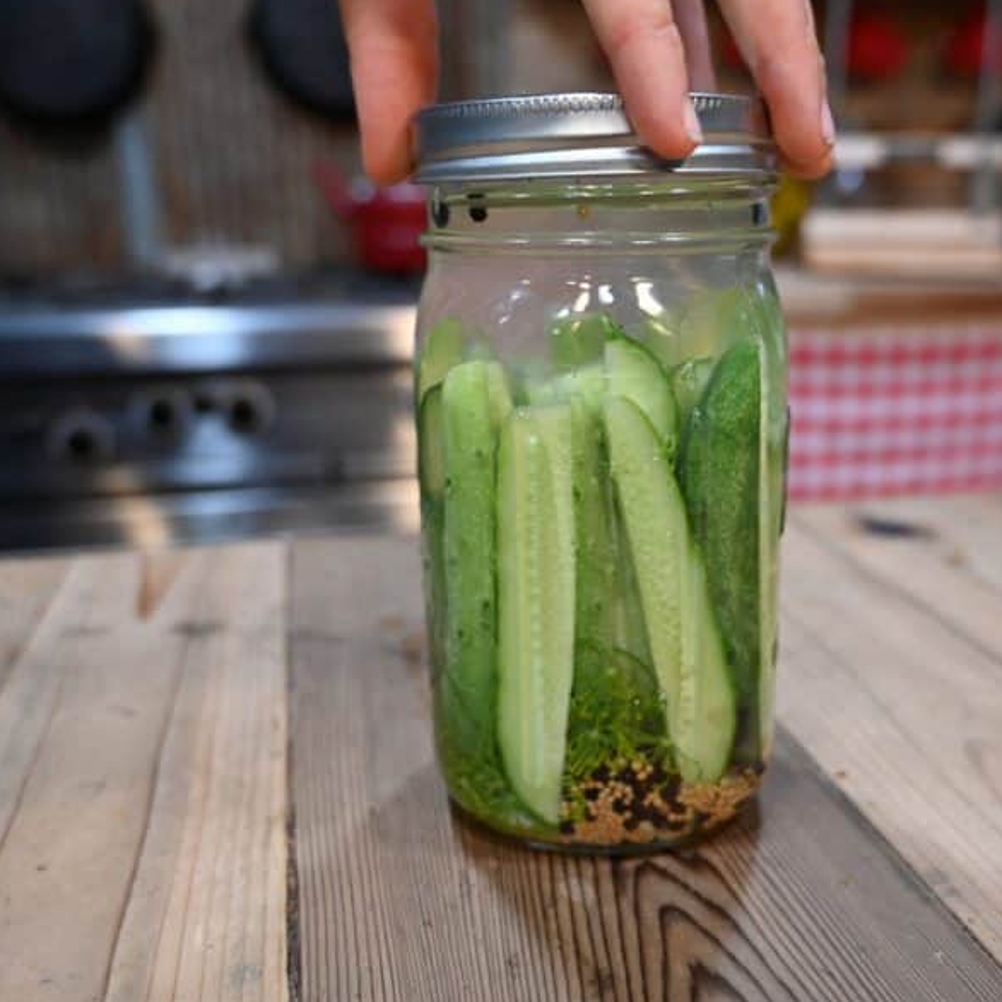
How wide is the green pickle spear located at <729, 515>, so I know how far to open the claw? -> 0.022 meters
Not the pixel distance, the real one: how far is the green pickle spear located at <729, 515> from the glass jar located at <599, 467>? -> 0.036 meters
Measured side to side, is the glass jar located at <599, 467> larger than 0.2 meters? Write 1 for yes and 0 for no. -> 0
